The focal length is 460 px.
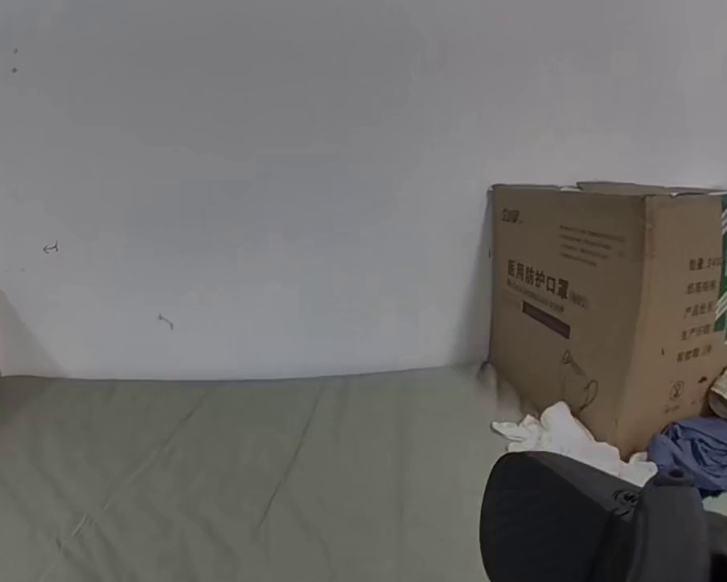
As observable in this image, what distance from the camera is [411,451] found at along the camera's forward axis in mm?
894

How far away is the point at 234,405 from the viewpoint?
3.510ft

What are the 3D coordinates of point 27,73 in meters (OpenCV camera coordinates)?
(-0.926, -0.617, 0.942)

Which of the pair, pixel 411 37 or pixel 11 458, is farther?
pixel 411 37

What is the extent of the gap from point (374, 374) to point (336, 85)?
783 millimetres

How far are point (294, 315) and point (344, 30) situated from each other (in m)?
0.78

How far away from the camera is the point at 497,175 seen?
1253 millimetres

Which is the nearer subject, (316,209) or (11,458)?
(11,458)

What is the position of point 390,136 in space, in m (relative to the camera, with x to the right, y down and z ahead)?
(0.082, -0.403, 1.177)

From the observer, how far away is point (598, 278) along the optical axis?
0.83 metres

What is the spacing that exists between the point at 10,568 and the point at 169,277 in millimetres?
847

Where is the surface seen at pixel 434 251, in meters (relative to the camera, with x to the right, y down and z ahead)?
(0.198, -0.105, 1.270)

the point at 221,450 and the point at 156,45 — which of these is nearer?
the point at 221,450

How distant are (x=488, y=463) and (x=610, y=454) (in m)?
0.23

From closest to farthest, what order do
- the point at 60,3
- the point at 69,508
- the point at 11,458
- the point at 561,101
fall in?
the point at 69,508
the point at 11,458
the point at 60,3
the point at 561,101

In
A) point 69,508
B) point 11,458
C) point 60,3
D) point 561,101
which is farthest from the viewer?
point 561,101

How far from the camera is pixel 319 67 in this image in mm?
1103

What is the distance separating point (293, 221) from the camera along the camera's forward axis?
3.880ft

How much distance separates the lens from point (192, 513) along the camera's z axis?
0.67 metres

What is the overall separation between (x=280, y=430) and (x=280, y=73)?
2.892 ft

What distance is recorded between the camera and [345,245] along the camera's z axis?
1.22 metres

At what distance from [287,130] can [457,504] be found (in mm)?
938

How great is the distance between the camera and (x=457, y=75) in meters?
1.17
